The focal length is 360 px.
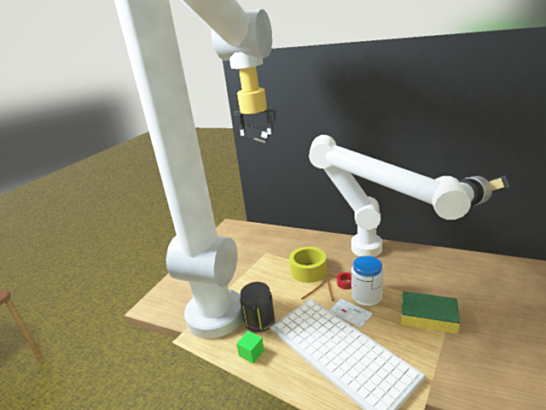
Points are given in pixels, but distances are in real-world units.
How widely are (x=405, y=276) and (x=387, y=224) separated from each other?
1.119 feet

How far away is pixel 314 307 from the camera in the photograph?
85.7cm

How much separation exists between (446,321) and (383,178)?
329 millimetres

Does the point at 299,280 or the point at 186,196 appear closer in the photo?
the point at 186,196

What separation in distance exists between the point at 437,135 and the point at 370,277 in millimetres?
512

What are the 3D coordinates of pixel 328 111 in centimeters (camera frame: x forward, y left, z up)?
(116.6, -17.9, 29.9)

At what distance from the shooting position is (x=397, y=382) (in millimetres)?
664

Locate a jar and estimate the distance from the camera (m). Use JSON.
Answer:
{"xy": [257, 307], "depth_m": 0.790}

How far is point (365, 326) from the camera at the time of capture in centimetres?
81.0

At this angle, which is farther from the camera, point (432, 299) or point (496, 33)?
point (496, 33)

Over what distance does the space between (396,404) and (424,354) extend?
0.471ft

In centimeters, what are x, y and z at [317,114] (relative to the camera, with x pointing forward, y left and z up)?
(118.5, -14.6, 29.3)

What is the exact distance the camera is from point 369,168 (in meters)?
0.845

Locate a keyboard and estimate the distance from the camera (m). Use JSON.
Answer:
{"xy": [348, 358], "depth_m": 0.724}

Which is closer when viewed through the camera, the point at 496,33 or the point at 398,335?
the point at 398,335

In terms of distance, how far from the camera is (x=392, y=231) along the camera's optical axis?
126.8 cm

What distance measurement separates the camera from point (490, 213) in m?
1.108

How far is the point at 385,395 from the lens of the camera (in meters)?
0.647

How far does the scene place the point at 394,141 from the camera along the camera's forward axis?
1125mm
